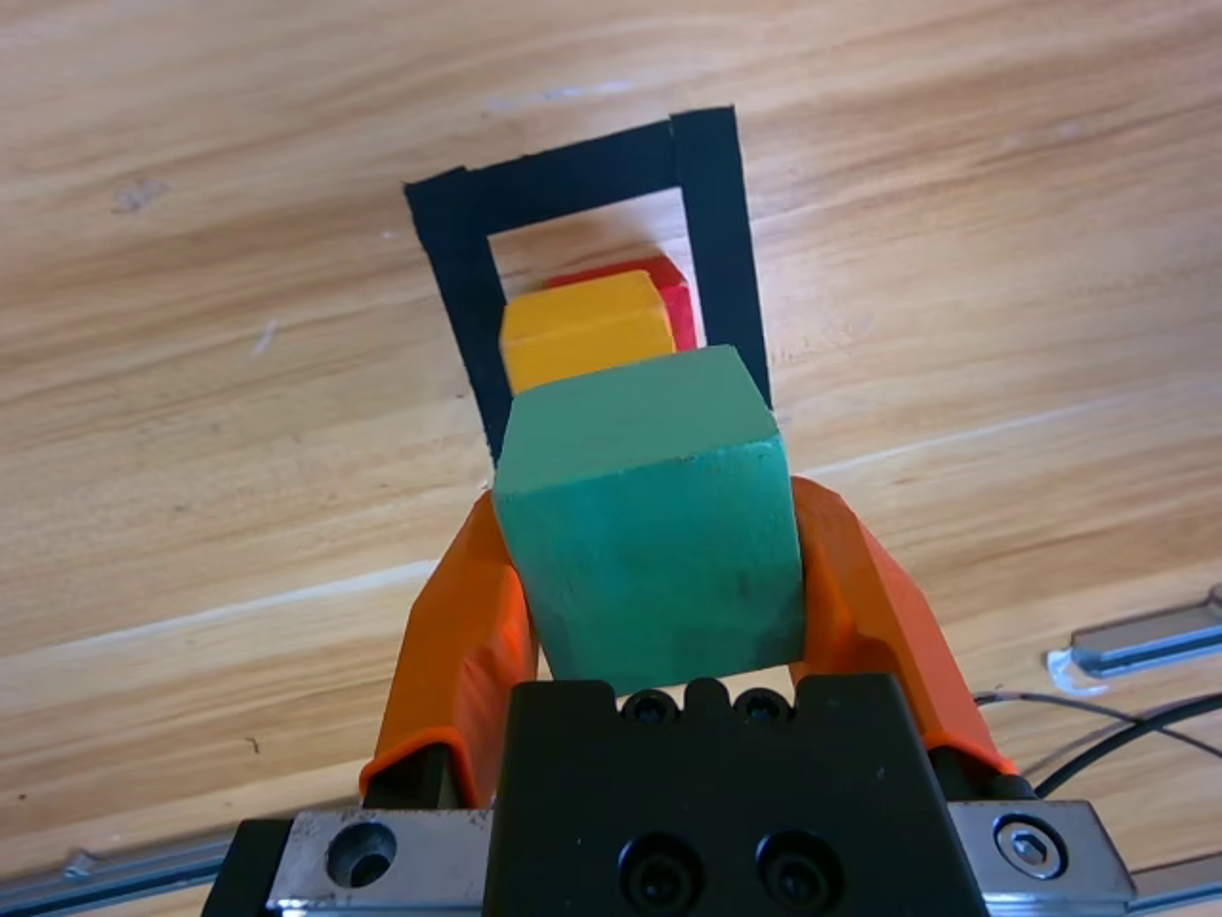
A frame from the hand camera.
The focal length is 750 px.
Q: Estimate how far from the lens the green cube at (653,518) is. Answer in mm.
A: 109mm
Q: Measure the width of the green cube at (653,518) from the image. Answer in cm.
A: 4.1cm
